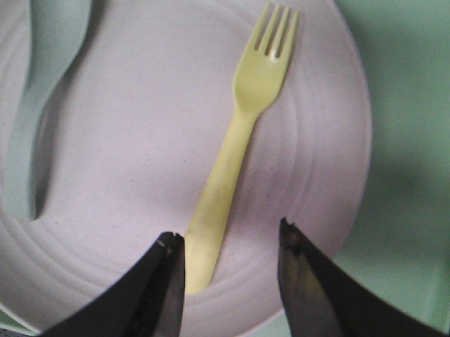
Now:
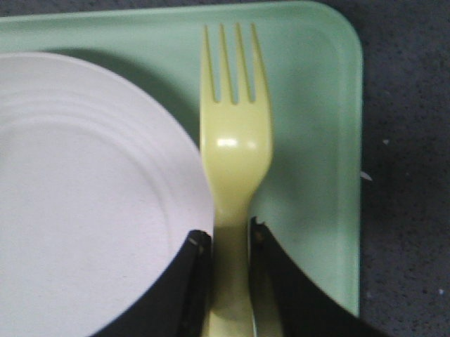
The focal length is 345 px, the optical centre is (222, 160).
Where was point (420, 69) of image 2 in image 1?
out of view
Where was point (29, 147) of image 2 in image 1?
[166, 18]
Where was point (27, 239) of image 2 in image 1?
[140, 113]
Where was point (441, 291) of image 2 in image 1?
out of view
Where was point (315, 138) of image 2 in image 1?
out of view
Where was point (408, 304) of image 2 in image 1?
out of view
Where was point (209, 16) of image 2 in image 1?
out of view
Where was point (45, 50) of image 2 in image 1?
out of view
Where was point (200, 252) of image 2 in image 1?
on the gripper
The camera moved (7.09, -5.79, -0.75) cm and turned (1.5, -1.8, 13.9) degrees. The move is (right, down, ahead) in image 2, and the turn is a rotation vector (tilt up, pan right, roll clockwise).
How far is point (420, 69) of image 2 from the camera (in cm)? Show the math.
In image 1: out of view, so can't triangulate
Depth by eye ~ 19.1 cm
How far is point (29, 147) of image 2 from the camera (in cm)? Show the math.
In image 1: (166, 18)
Lens distortion: small
With the camera's turn undone = (166, 18) rotated by (-1.5, 1.8, -13.9) degrees = (147, 45)
Disparity in x = 147 - 29 = 118 px
Pixels from centre = 147 - 222 = -75 px
Depth = (focal length * move right - pixels from centre * move ahead) / disparity = (345 * 7.09 - (-75) * (-0.75)) / 118 = (2446.05 - 56.25) / 118 = 2389.8 / 118 = 20.3 cm
